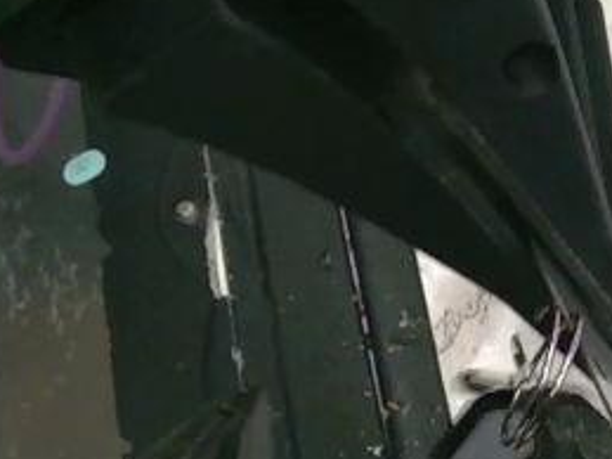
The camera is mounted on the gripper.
How far back from the lens is pixel (180, 22)?
10.7cm
Depth of pixel (185, 363) minus depth of pixel (454, 235)?
31.0cm
Pixel (138, 431) and pixel (445, 192): distance?
34.1cm
Quick one: depth of pixel (36, 100)?
53.0cm
what depth is pixel (445, 192) at
13.9cm
